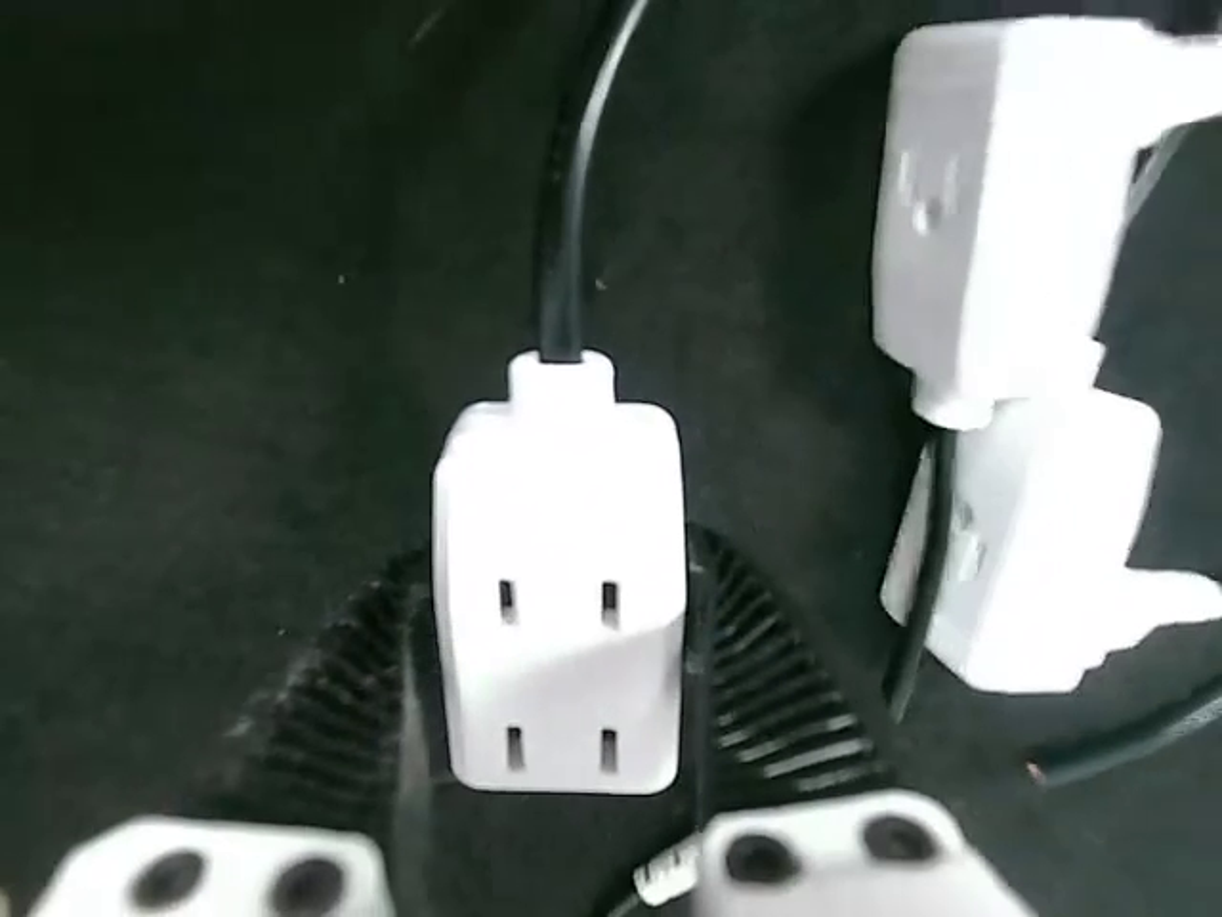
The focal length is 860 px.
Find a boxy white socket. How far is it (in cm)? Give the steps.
Pixel: (560, 480)
Edges: (434, 573), (686, 573)
Size in pixels = 686 - 434 = 252 px
Physical size ≈ 3.1 cm
Distance from the camera = focal length · physical size / size in pixels = 860 · 3.1 / 252 = 10.6 cm
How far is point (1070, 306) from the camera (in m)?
0.123
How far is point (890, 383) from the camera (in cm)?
15.6
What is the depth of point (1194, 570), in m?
0.192
